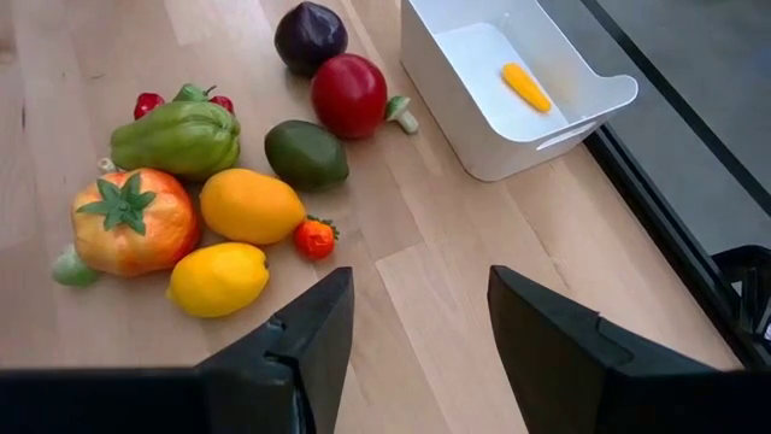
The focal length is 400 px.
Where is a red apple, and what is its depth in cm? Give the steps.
Position in the image: (349, 93)
Opposite edges: (349, 53), (349, 139)
Size in pixels = 139 - 53 = 86 px
Actual size: about 7.2 cm
Depth = focal length * actual size / size in pixels = 400 * 7.2 / 86 = 33.5 cm
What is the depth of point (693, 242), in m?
0.343
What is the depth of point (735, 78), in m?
1.602
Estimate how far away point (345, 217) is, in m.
0.341
